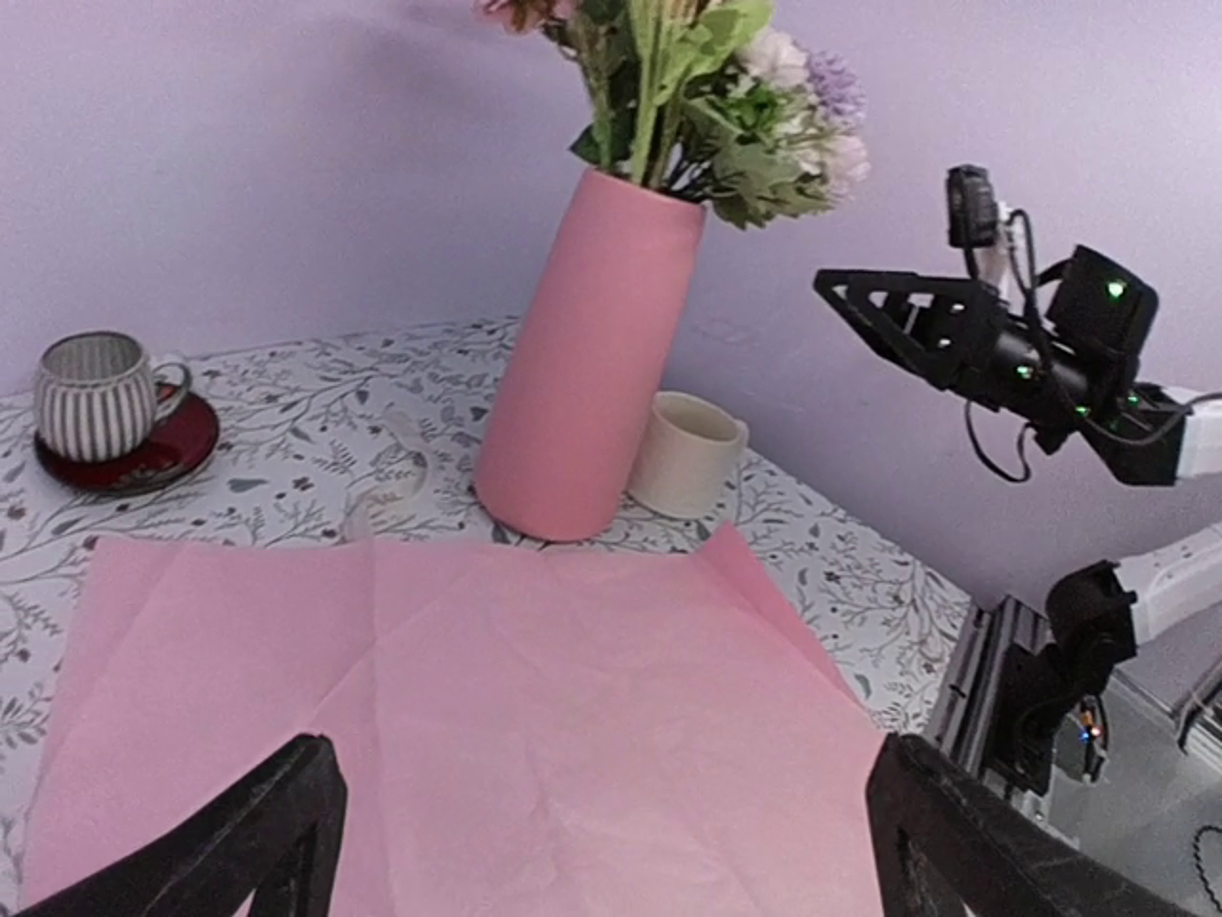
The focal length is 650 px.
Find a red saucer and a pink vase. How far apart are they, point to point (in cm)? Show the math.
Red saucer: at (180, 444), depth: about 43.5 cm
Pink vase: at (583, 377), depth: about 43.6 cm
Offset in the image plane: about 32.0 cm
Depth offset = 43.6 - 43.5 = 0.1 cm
Straight-line distance = sqrt(offset in the image plane^2 + depth offset^2) = sqrt(32.0^2 + 0.1^2) = 32.0 cm
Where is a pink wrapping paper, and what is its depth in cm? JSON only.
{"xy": [575, 734], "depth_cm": 35.5}
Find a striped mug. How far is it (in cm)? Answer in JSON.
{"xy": [100, 405], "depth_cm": 35.4}
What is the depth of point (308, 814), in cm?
8.0
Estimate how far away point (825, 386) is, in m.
0.77
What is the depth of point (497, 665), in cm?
37.6
